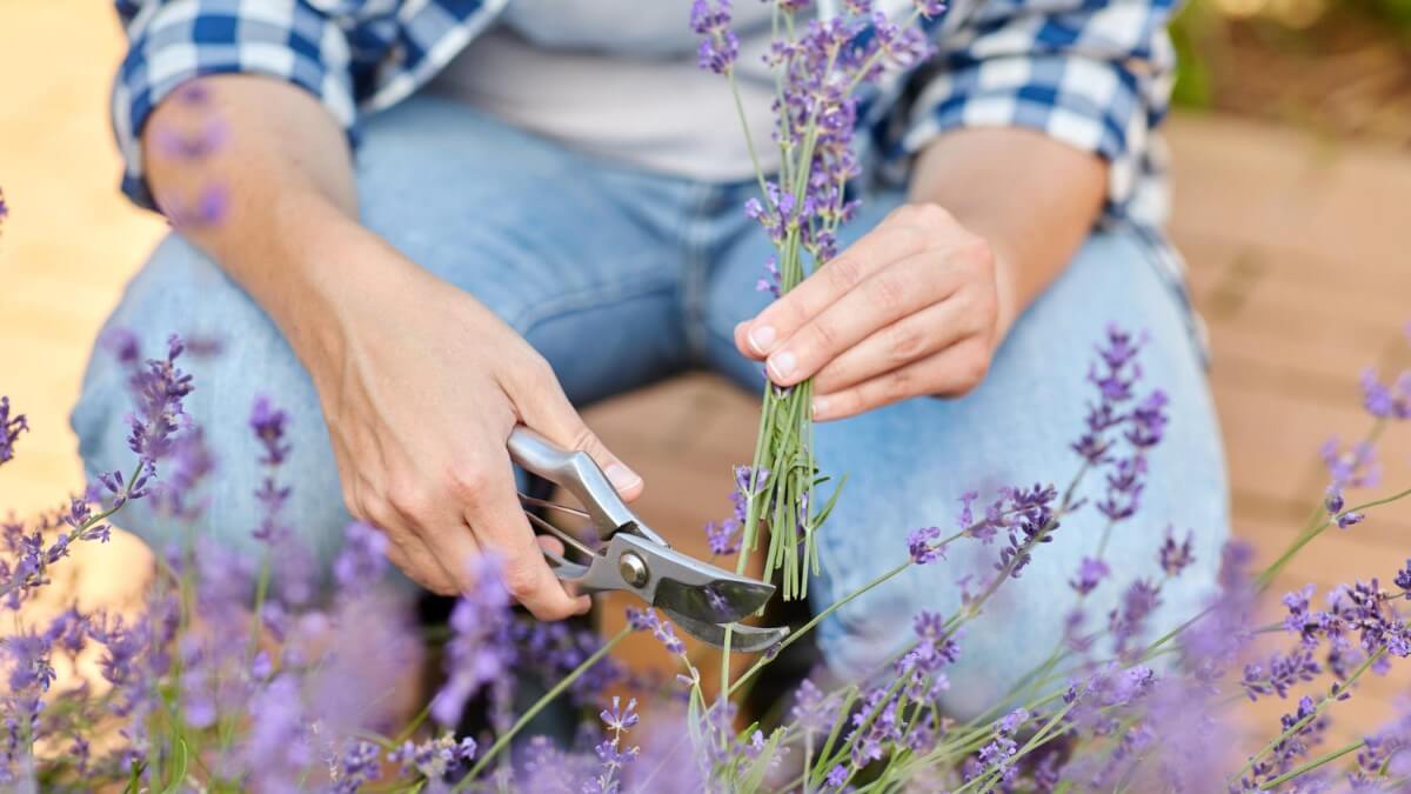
What depth does the camera see the pruning shears near (637, 553) at? 0.895 metres
which one closer to camera, point (442, 106) or point (440, 498)? point (440, 498)
Report the depth value at point (425, 533). 0.953 metres
What's the camera's distance to point (592, 240)? 1.221 metres
